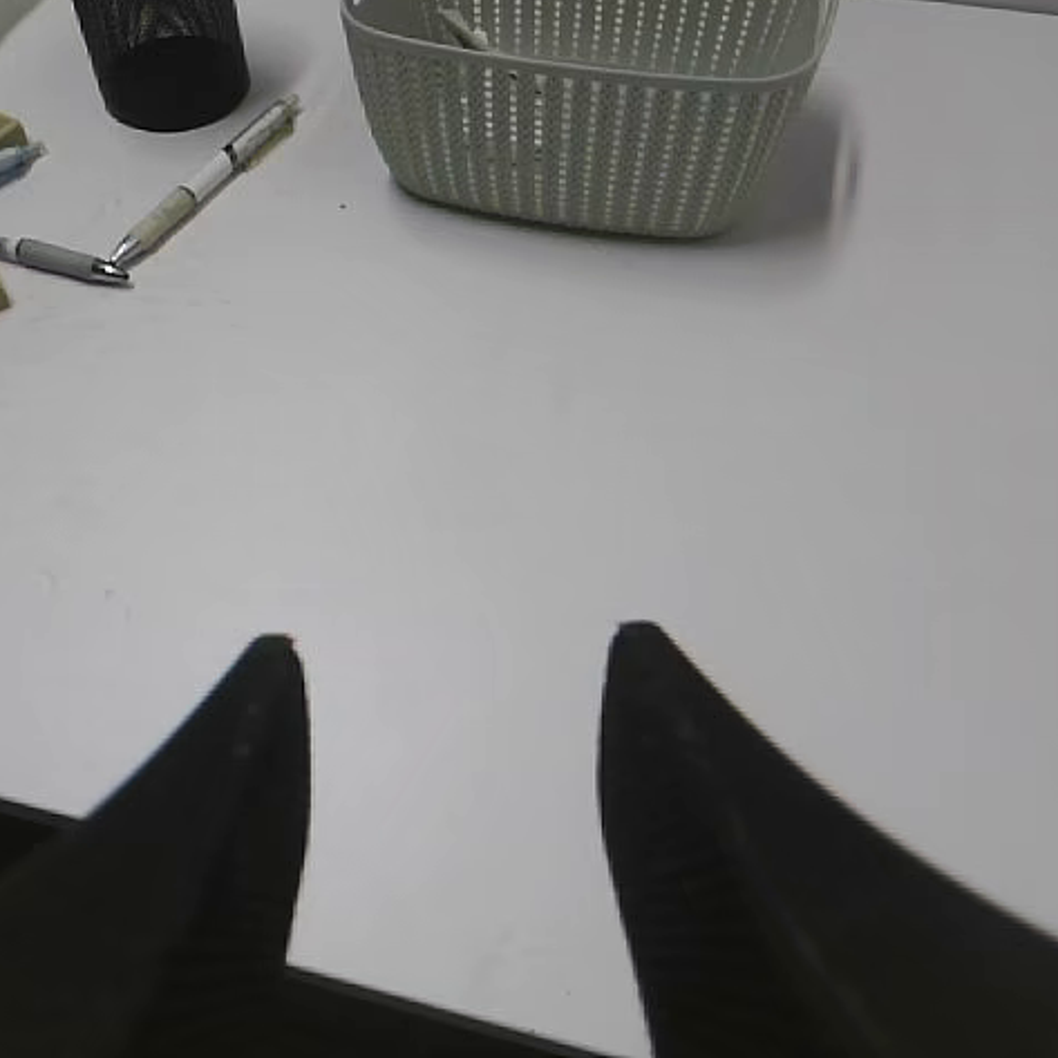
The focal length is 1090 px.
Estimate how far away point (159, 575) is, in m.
0.400
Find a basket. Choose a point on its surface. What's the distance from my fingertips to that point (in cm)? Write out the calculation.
Where the fingertips would meet: pixel (456, 710), depth ≈ 12.1 cm
Basket: pixel (625, 108), depth ≈ 44.4 cm
Forward = object depth − fingertip depth = 44.4 − 12.1 = 32.3 cm
Right of the fingertips ≈ 6.5 cm
Down from the fingertips ≈ -17.5 cm
Total distance = √(forward² + right² + down²) = √(32.3² + 6.5² + (-17.5)²) = 37.3 cm
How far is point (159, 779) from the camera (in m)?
0.086
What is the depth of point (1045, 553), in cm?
39.4
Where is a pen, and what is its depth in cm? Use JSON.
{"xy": [242, 153], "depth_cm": 54.7}
